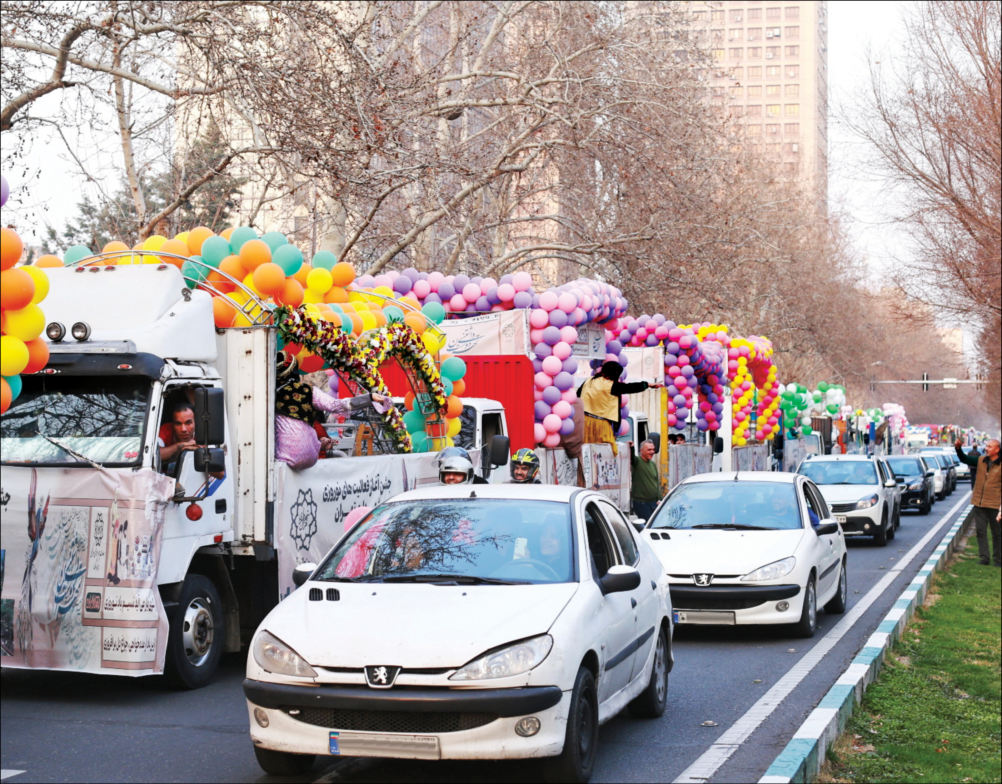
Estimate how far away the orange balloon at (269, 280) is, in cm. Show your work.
Opposite edges: (270, 262), (270, 295)
True size ≈ 27.9 cm
Apparent size = 295 - 262 = 33 px
Focal length ≈ 1230 px
Depth = focal length × true size / apparent size = 1230 × 27.9 / 33 = 1039.9 cm
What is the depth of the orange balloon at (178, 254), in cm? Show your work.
Opposite edges: (161, 255), (190, 255)
True size ≈ 25.9 cm
Apparent size = 190 - 161 = 29 px
Depth = focal length × true size / apparent size = 1230 × 25.9 / 29 = 1098.5 cm
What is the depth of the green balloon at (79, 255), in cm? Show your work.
Opposite edges: (63, 261), (90, 248)
True size ≈ 25.6 cm
Apparent size = √((90 - 63)² + (261 - 248)²) = 30 px
Depth = focal length × true size / apparent size = 1230 × 25.6 / 30 = 1049.6 cm
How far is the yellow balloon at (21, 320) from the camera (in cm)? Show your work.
Opposite edges: (2, 323), (45, 323)
True size ≈ 21.4 cm
Apparent size = 45 - 2 = 43 px
Depth = focal length × true size / apparent size = 1230 × 21.4 / 43 = 612.1 cm
